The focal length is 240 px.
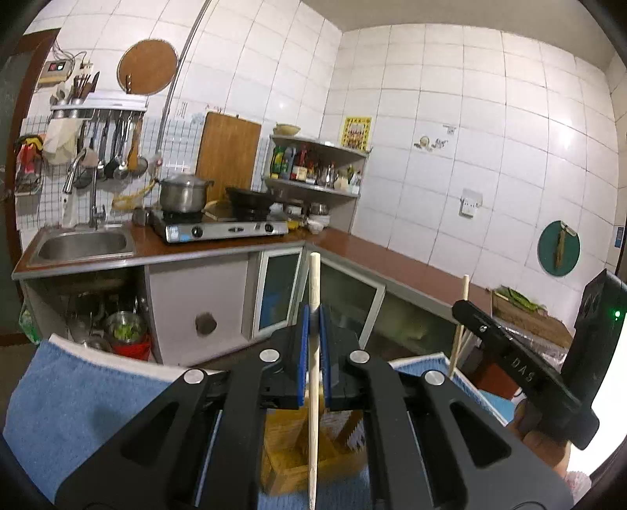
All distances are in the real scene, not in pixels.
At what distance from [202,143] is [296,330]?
1.531m

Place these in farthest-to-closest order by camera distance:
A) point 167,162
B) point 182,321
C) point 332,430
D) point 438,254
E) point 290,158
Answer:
point 290,158
point 438,254
point 167,162
point 182,321
point 332,430

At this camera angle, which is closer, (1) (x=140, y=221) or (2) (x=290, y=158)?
(1) (x=140, y=221)

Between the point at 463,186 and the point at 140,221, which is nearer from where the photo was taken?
the point at 140,221

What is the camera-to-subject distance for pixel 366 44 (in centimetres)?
157.0

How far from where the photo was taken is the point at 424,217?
1.524 m

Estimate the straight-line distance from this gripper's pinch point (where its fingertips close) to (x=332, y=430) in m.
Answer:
0.280

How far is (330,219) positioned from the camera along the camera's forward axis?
2013mm

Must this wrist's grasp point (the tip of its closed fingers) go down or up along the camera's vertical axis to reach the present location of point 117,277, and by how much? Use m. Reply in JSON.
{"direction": "down", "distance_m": 0.080}

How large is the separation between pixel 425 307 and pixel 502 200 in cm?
89.7

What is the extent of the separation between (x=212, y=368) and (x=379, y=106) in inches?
85.51

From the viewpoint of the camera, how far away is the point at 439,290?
109.2 centimetres

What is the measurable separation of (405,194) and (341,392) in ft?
5.628

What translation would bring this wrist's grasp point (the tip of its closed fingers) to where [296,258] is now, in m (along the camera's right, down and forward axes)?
(-0.102, 0.016, 1.319)

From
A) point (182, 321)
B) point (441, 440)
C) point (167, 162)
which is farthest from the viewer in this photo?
point (167, 162)

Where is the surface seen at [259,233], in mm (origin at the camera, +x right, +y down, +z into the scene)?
(-282, -88, 1258)

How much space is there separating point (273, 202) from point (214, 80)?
913 mm

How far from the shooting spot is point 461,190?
133.2 cm

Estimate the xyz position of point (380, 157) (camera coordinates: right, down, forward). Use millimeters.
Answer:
(506, -695, 1687)

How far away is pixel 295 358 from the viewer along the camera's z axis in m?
0.081

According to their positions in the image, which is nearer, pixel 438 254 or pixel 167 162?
pixel 167 162

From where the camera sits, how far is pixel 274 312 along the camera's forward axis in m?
1.492

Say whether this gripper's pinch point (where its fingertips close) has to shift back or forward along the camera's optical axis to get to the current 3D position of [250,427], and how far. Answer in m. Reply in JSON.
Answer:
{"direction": "back", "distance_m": 0.082}

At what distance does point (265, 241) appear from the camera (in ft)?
4.137

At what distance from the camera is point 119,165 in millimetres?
867

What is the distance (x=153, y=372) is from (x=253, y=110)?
1.659m

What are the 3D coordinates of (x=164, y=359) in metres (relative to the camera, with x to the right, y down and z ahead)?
(-0.767, 0.561, 0.986)
